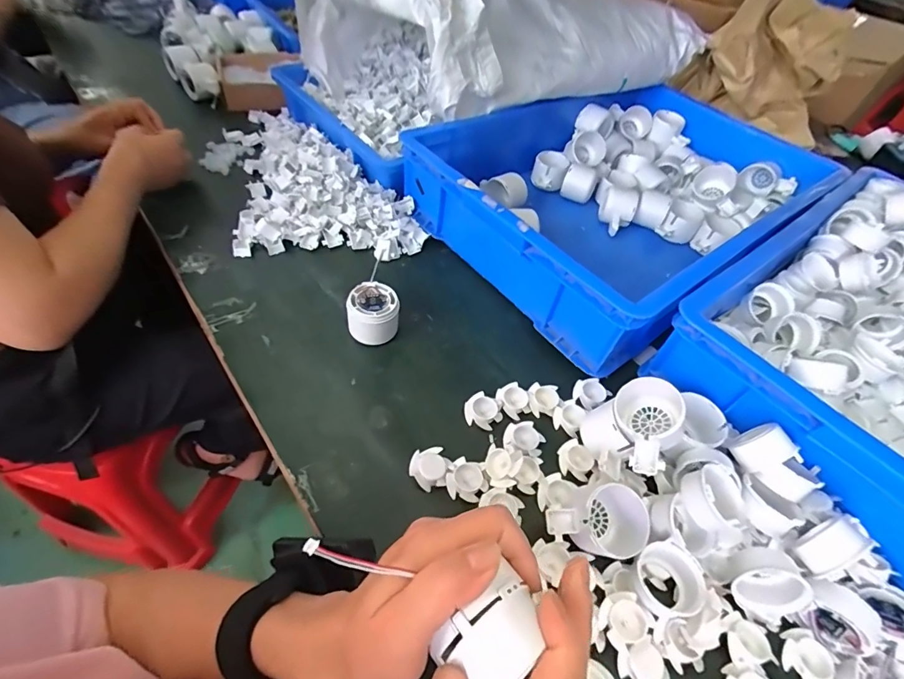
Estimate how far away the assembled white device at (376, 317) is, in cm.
52.5
